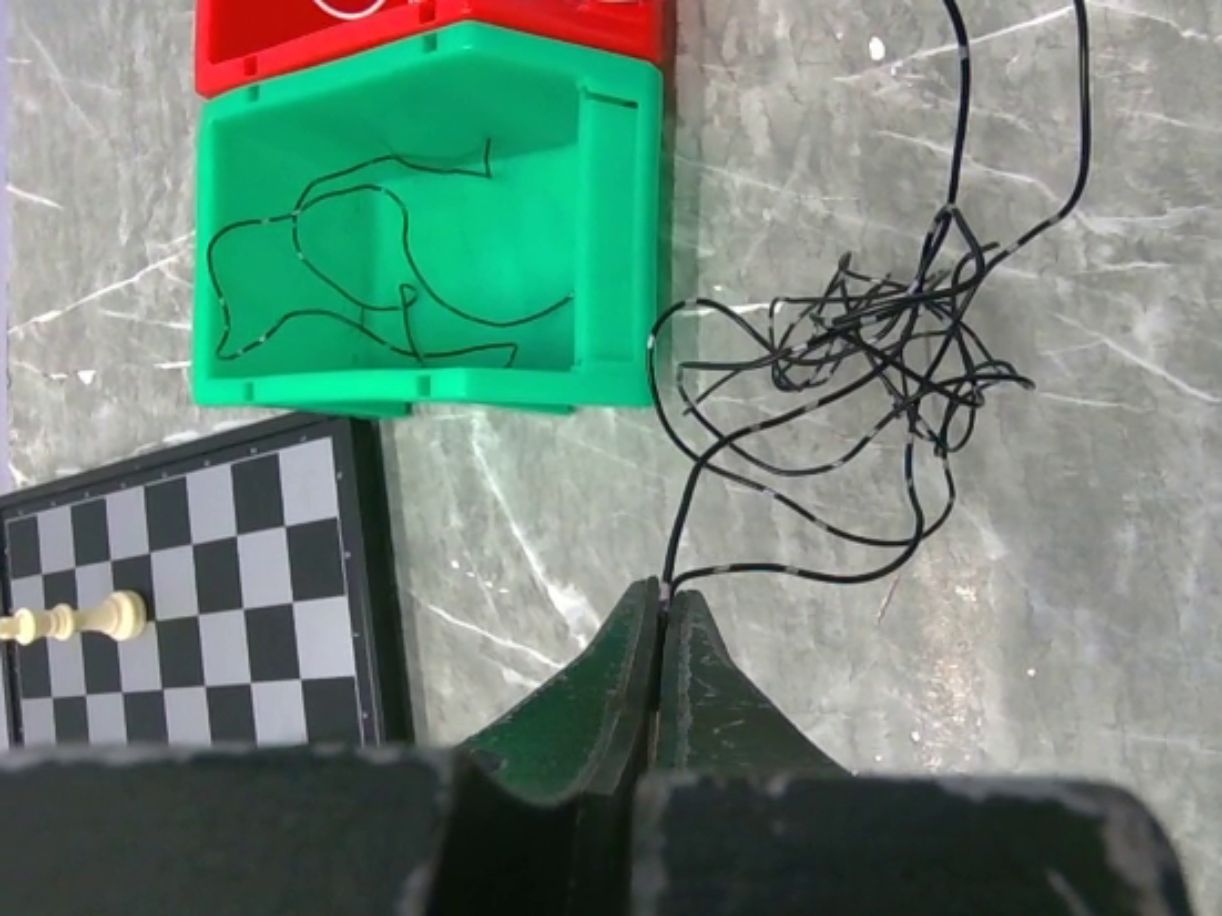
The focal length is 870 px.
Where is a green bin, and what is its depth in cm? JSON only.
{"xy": [619, 258], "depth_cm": 30.0}
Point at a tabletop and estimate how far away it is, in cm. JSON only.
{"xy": [1107, 548], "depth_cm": 26.5}
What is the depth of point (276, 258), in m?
0.357
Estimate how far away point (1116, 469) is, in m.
0.264
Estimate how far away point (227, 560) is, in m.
0.421
